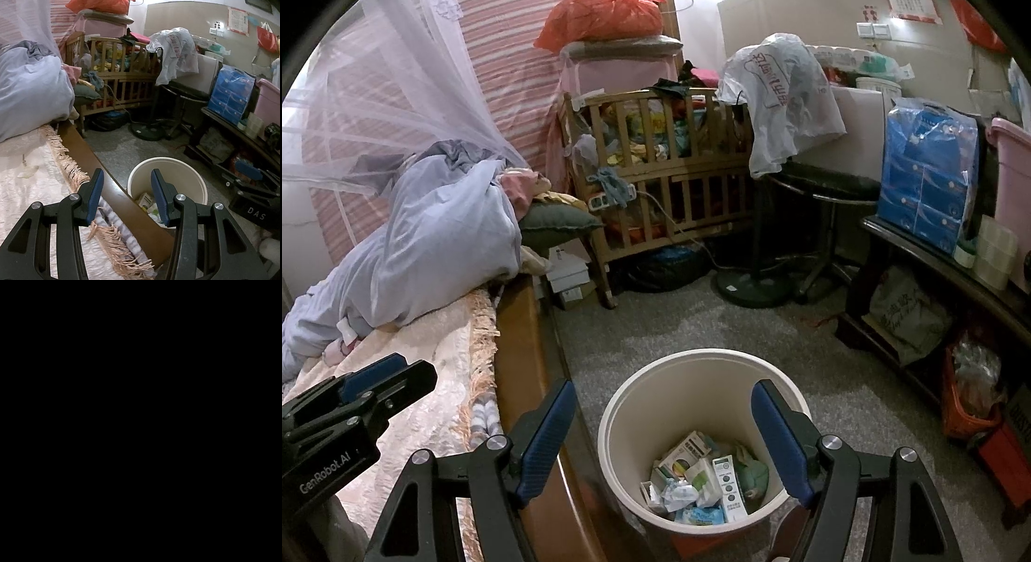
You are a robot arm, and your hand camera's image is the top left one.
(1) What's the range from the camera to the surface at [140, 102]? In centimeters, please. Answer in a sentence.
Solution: From the viewpoint of this photo, the surface at [140, 102] is 129 centimeters away.
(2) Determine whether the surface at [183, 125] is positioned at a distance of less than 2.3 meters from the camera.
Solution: yes
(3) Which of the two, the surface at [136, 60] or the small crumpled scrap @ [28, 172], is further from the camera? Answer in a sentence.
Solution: Given the surface at [136, 60] and the small crumpled scrap @ [28, 172], the farther one from the lens is the surface at [136, 60].
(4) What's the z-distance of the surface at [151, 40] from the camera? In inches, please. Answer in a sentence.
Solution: In camera coordinates, the surface at [151, 40] has a depth of 33 inches.
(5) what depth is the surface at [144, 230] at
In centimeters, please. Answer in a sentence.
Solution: Relative to the camera, the surface at [144, 230] sits at a depth of 19 centimeters.
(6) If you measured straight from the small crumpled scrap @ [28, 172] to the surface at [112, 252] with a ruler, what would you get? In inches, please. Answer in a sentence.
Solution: The segment joining the small crumpled scrap @ [28, 172] and the surface at [112, 252] has a length of 10 inches.
